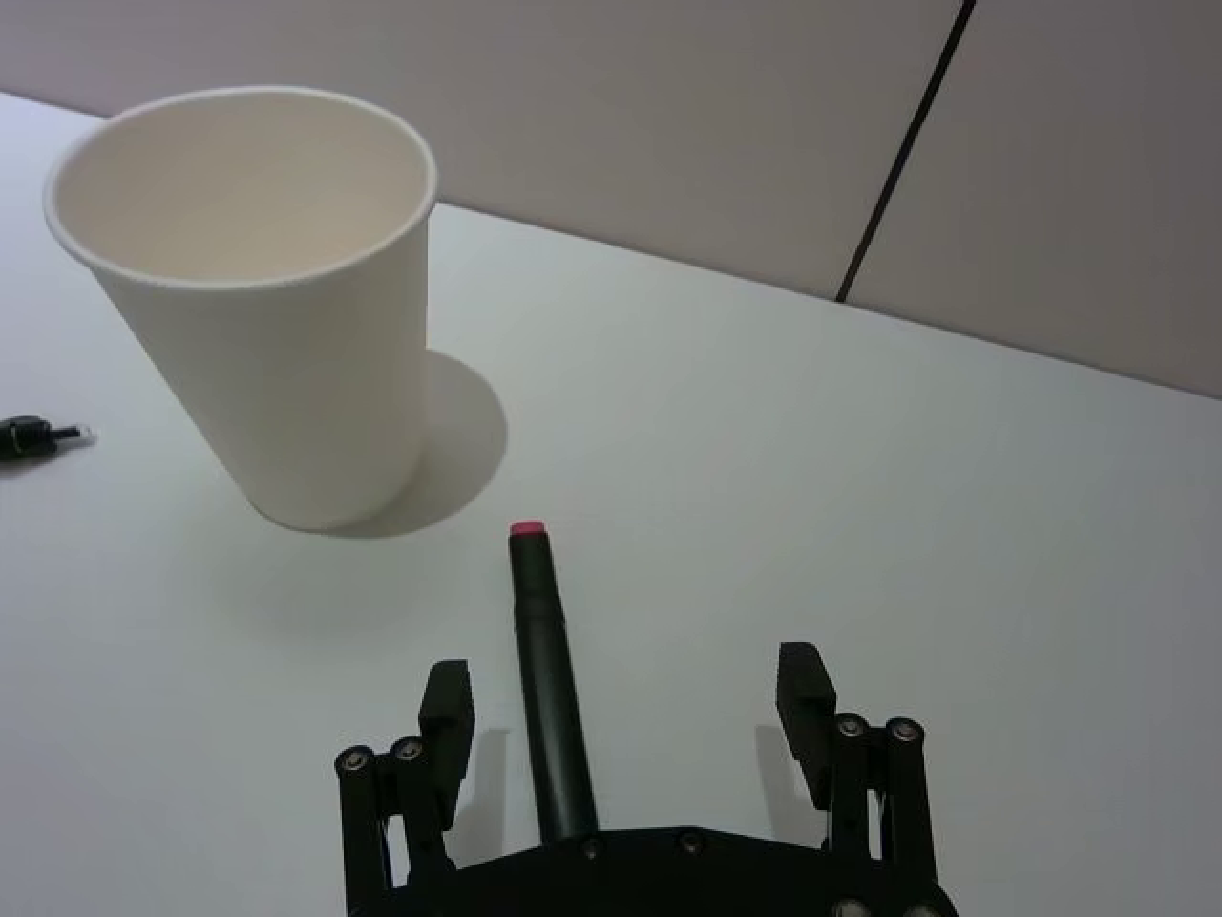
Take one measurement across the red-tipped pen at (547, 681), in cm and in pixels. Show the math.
Physical size ≈ 1.5 cm
Edges: (523, 685), (574, 677)
Size in pixels = √((574 - 523)² + (685 - 677)²) = 52 px
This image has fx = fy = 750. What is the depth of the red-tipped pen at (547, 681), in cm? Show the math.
Distance = focal length × physical size / size in pixels = 750 × 1.5 / 52 = 21.6 cm
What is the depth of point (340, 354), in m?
0.189
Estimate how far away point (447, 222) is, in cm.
36.5
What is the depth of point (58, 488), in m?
0.258
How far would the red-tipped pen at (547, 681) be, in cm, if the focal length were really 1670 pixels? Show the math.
Distance = focal length × physical size / size in pixels = 1670 × 1.5 / 52 = 48.2 cm
